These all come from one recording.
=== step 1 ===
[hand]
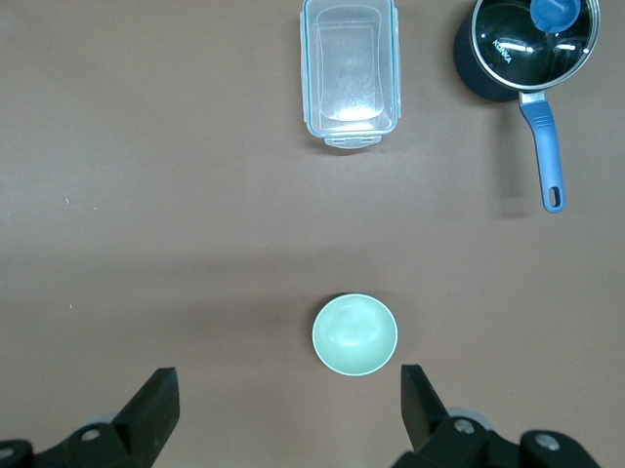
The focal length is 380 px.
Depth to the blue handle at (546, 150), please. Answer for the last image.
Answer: 52.4 centimeters
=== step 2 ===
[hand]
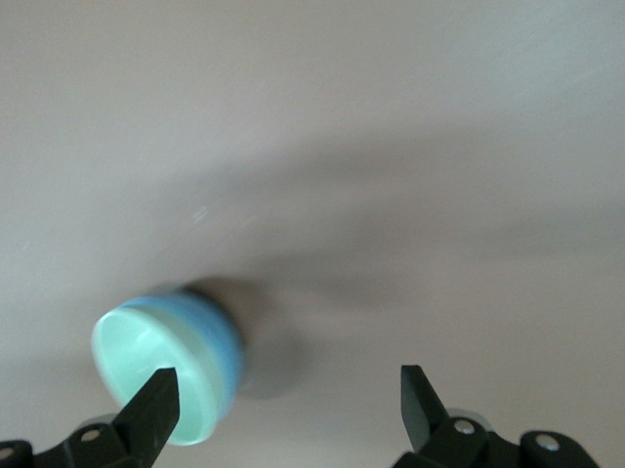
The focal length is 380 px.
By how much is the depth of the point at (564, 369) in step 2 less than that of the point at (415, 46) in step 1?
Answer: 33.5 centimeters
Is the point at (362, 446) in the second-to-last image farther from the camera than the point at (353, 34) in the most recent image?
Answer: yes
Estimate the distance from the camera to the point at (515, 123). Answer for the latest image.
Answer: 22.9 centimeters
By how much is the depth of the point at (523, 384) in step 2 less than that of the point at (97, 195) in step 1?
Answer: 35.5 centimeters
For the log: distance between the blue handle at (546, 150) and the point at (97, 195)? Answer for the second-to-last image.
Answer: 70.2 centimeters
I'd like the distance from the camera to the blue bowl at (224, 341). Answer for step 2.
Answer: 32.0 centimeters
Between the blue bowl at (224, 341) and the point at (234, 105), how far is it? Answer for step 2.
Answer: 19.3 centimeters
